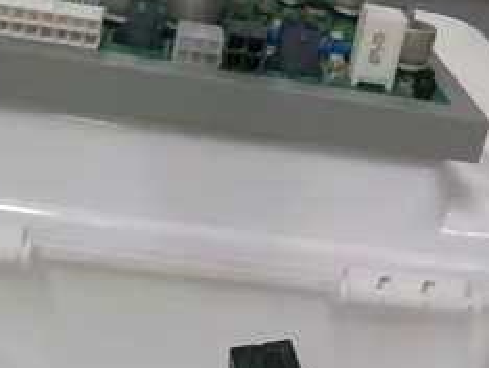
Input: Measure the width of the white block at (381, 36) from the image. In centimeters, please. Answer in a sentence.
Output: The white block at (381, 36) is roughly 1.5 cm across.
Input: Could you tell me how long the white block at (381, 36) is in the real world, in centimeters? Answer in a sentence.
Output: Based on the photo, the length of the white block at (381, 36) is estimated at 2.5 cm.
